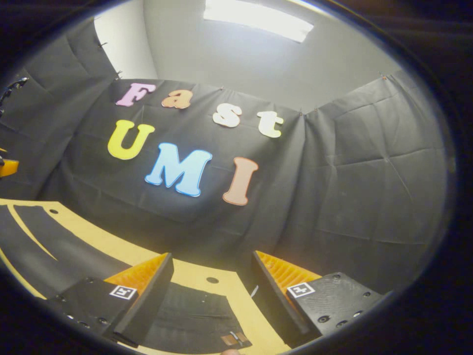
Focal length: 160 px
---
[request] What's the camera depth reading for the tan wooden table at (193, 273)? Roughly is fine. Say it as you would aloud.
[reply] fifty-four centimetres
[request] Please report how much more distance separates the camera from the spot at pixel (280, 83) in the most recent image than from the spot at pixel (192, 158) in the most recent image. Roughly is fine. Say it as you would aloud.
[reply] seventy-one centimetres
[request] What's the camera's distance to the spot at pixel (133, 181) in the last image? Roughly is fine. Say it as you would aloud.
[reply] eighty-three centimetres
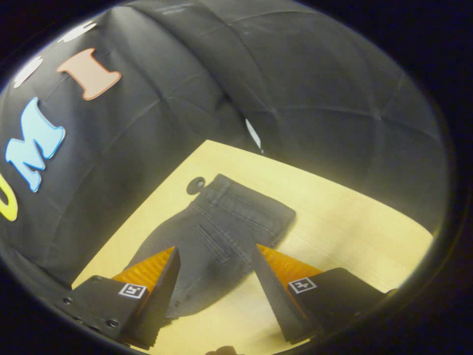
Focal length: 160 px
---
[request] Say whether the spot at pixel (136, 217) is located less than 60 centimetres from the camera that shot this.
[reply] yes
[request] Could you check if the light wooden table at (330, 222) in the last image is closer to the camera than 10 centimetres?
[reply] no
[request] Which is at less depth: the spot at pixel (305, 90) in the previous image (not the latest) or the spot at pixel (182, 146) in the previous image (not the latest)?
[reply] the spot at pixel (182, 146) in the previous image (not the latest)
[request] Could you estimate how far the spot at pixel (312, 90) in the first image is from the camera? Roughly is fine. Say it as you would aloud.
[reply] one hundred fifty-eight centimetres
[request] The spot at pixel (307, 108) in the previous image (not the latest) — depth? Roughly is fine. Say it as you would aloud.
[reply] one hundred sixty-one centimetres
